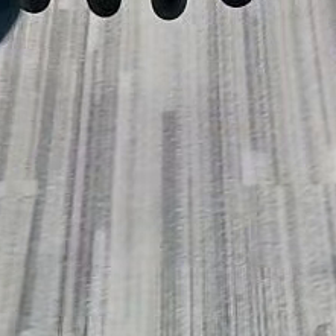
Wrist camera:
* **lens-to-point <326, 234> distance (meters):** 0.628
* **point <14, 268> depth (from camera) (meters):** 0.673
* **camera range to point <301, 234> (meters):** 0.631
* **front-most of point <270, 306>, point <16, 137>:** point <270, 306>
* **distance between point <16, 137> and point <291, 204> (meters):** 0.417
* **spatial distance point <14, 268> to point <301, 234> (meters):** 0.389
